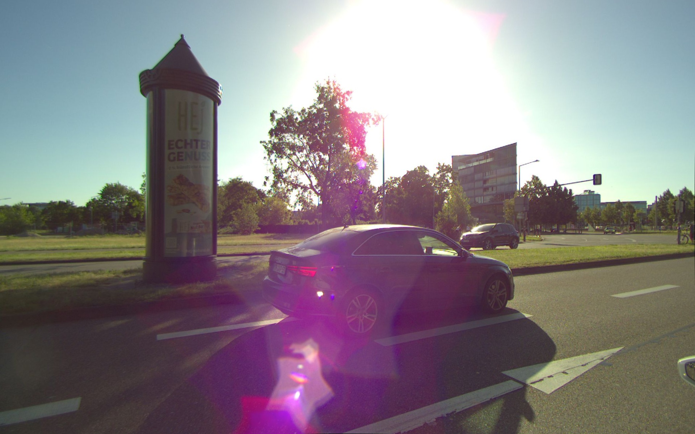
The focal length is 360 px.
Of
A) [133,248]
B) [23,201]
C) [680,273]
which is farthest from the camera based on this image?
[23,201]

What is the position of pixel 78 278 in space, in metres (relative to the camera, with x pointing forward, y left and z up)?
(7.14, 5.45, -1.14)

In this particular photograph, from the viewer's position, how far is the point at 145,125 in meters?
7.58

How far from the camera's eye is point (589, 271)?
1039 centimetres

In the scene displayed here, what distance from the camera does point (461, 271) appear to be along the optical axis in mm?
5471

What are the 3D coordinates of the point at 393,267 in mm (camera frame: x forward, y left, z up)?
(4687, -569, -611)

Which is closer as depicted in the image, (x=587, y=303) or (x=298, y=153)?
(x=587, y=303)

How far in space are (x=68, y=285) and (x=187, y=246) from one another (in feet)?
6.79

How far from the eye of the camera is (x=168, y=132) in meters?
7.46

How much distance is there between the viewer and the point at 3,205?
234 feet

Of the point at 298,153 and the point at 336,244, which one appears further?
the point at 298,153

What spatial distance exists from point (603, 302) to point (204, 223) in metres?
8.11

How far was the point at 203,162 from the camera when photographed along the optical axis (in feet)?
25.9

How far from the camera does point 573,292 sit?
7267 mm

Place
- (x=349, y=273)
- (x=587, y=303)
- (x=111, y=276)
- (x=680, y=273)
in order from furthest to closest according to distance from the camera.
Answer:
(x=680, y=273) → (x=111, y=276) → (x=587, y=303) → (x=349, y=273)

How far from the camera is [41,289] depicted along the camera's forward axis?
5946mm

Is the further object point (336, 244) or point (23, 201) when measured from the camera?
point (23, 201)

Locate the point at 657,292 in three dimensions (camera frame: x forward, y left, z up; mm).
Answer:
(7408, -6390, -1462)

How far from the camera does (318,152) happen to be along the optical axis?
25.9 meters

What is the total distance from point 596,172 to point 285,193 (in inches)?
1141

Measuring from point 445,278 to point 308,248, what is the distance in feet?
7.35

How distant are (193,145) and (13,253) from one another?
17629 millimetres

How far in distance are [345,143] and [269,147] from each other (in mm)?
5916
